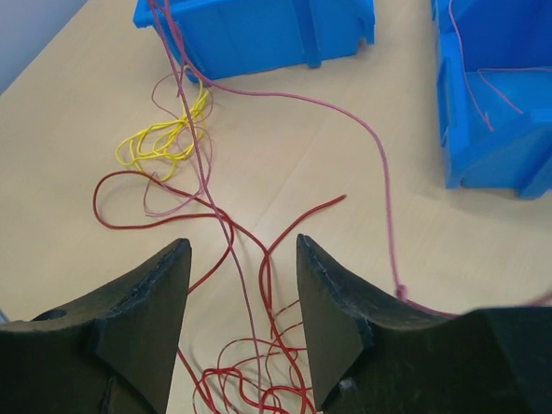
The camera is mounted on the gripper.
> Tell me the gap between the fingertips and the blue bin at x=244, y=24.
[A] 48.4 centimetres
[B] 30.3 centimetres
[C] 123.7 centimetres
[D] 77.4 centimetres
B
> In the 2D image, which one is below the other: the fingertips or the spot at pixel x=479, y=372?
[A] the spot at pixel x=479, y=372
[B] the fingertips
A
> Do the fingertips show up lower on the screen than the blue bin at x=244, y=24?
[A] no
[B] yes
B
